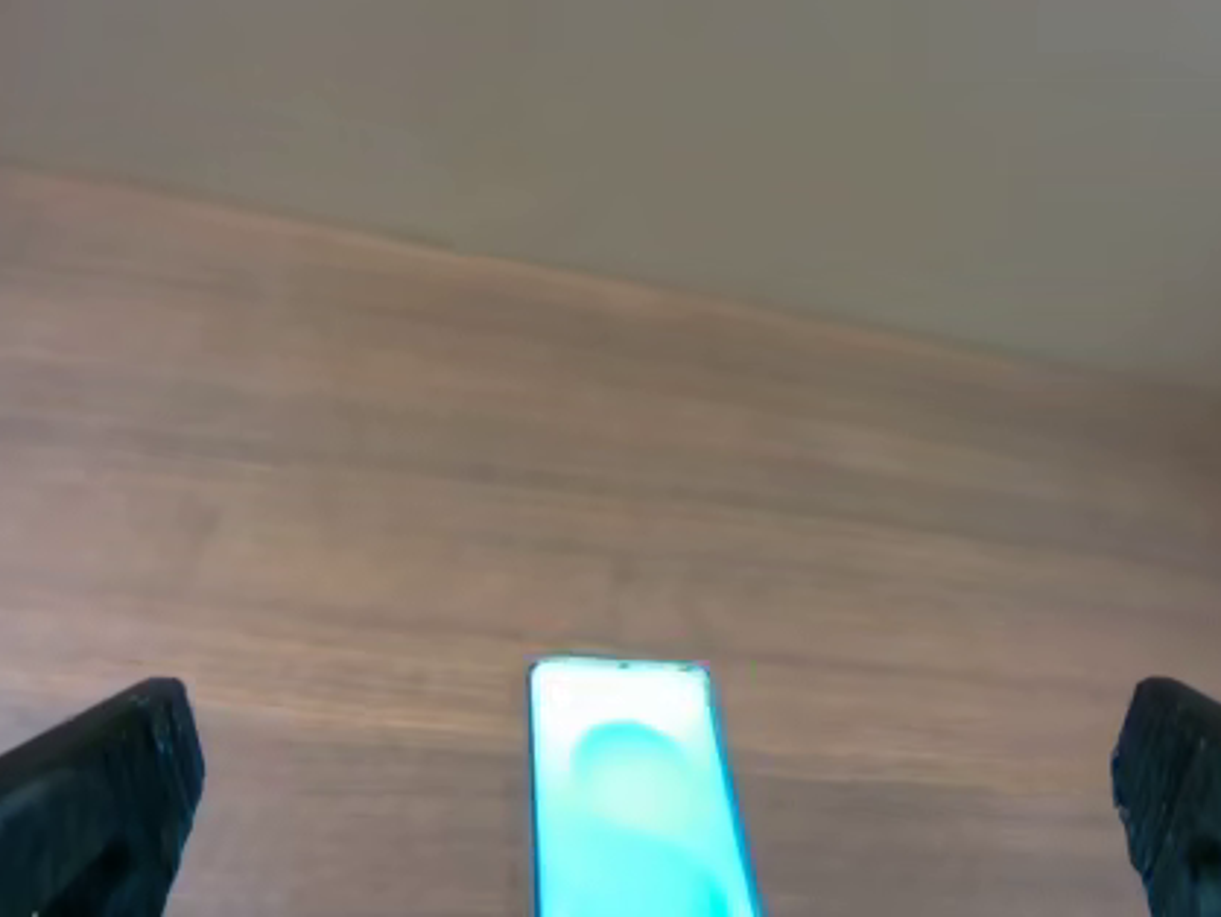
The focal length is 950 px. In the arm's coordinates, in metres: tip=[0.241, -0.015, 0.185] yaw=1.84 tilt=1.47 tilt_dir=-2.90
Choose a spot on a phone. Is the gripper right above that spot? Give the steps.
Phone: at (641, 845)
Where the gripper would land: below the picture
Gap right in the picture ≈ 0.045 m
Gap up in the picture ≈ 0.115 m
Picture right, in the arm's axes = (cos(yaw), sin(yaw)) = (cos(1.84), sin(1.84)) = (-0.266, 0.964)
Picture up, in the arm's axes = (-sin(yaw), cos(yaw)) = (-0.964, -0.266)
Move = gap right * picture right + gap up * picture up = 0.045 * (-0.266, 0.964) + 0.115 * (-0.964, -0.266) = (-0.123, 0.013) m
New position = tip + move = (0.241, -0.015) + (-0.123, 0.013) = (0.118, -0.002) m
Distance to move = sqrt((-0.123)^2 + 0.013^2) = 0.124 m
Lined up (within 0.02 m)? 0.124 >= 0.02, so no
